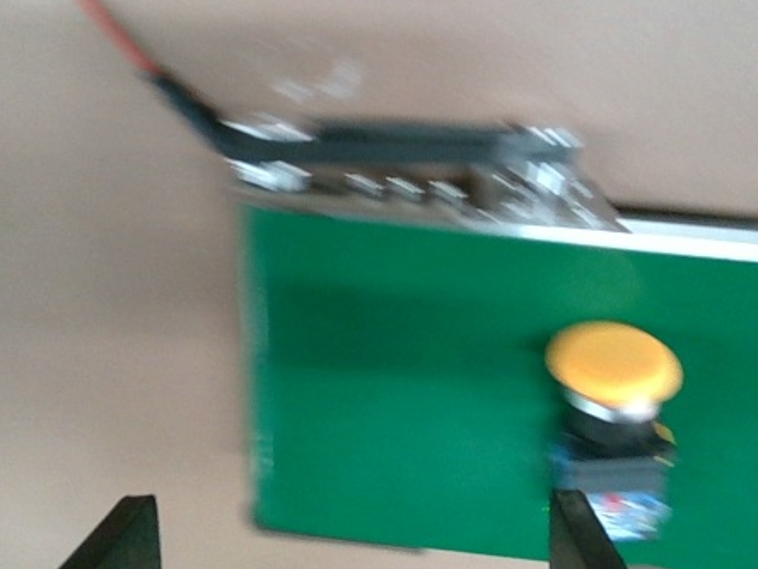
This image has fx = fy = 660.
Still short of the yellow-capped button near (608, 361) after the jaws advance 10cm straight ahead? no
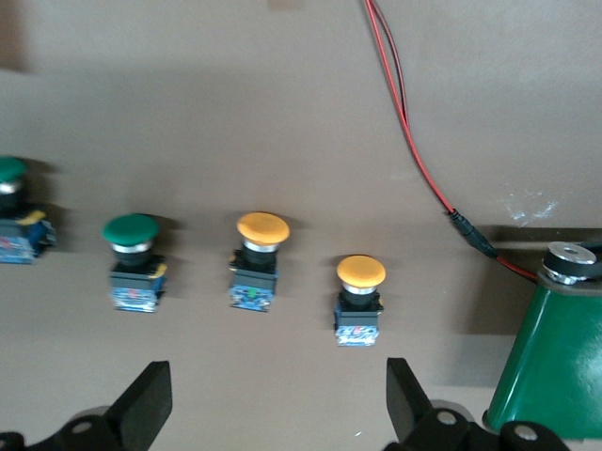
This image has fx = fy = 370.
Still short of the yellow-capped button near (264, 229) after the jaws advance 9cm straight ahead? yes
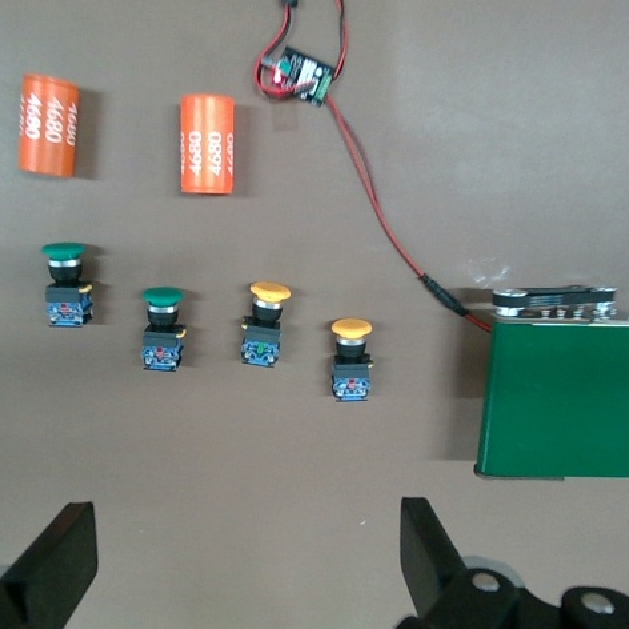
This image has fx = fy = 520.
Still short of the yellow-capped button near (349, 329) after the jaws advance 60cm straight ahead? no
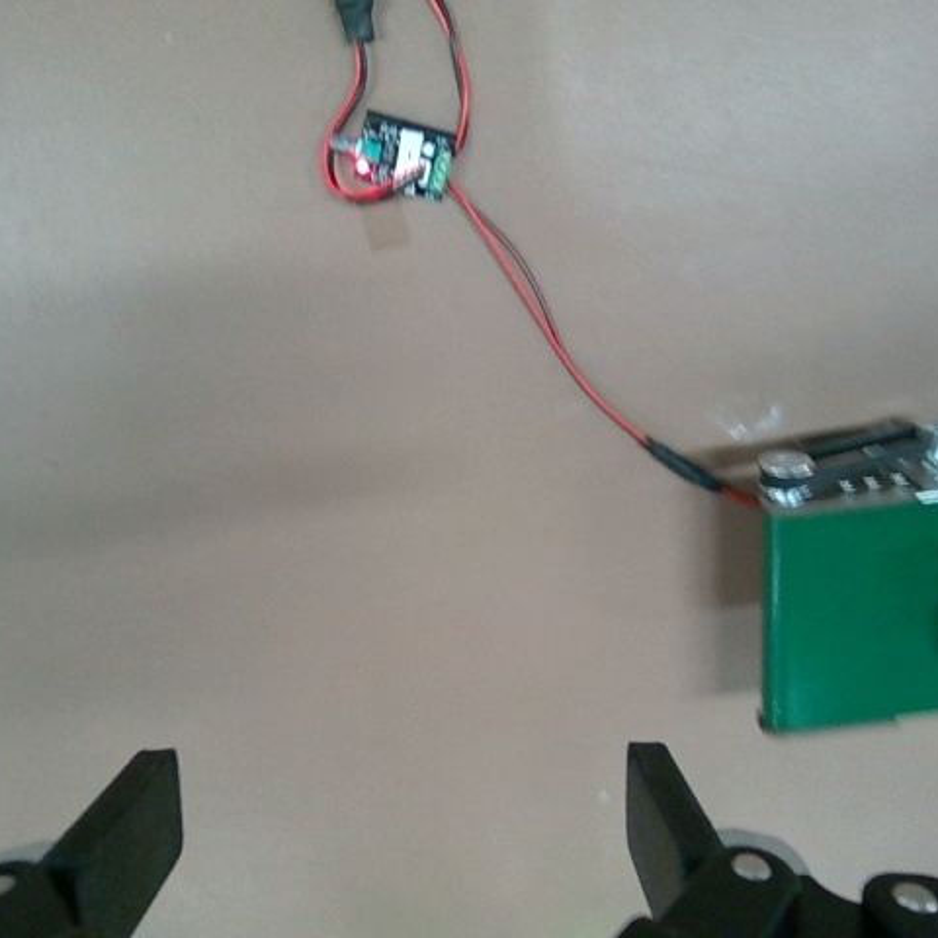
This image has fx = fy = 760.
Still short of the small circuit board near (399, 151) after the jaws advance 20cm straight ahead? yes
